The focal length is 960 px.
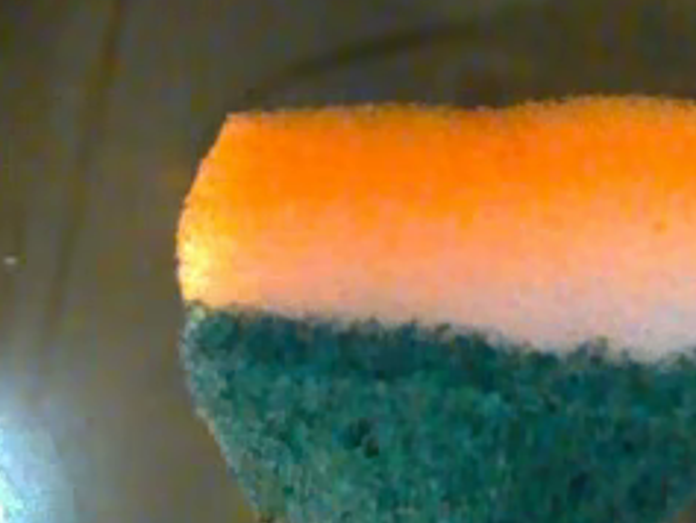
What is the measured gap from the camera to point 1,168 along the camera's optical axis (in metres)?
0.161

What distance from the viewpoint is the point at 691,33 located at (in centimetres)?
12.7

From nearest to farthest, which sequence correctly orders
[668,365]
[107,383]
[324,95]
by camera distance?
[668,365] → [324,95] → [107,383]

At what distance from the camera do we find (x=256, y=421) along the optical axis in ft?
0.222

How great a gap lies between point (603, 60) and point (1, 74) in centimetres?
9.4

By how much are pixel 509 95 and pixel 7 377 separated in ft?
0.319

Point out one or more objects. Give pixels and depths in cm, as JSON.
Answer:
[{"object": "sponge", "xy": [518, 342], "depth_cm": 6.4}]

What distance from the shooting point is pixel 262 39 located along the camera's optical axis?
14.5 centimetres

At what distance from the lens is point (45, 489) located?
0.567 ft

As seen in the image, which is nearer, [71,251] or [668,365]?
[668,365]

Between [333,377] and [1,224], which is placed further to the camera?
[1,224]

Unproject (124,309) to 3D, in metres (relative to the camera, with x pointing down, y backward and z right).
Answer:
(0.008, -0.161, -0.035)

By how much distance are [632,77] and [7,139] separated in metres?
0.098

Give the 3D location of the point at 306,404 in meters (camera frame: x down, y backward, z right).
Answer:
(0.010, -0.066, -0.003)

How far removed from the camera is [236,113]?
14.8 centimetres

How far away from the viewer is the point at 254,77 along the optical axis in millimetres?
146

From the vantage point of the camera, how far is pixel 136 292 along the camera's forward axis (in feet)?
0.524
